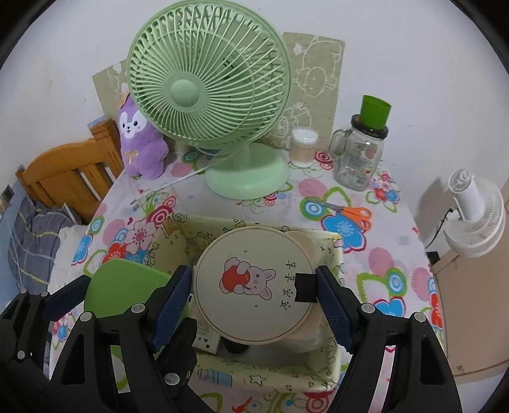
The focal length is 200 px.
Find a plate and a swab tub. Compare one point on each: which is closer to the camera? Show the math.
Plate: at (121, 286), depth: about 11.1 cm
Swab tub: at (304, 148), depth: about 37.0 cm
Comparison: 11.1 < 37.0
Closer: plate
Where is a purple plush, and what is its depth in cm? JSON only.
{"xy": [140, 140], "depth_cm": 34.5}
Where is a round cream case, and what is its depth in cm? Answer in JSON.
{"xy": [251, 254], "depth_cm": 11.8}
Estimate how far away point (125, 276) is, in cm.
11.4
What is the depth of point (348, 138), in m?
0.304
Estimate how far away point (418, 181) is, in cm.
48.6
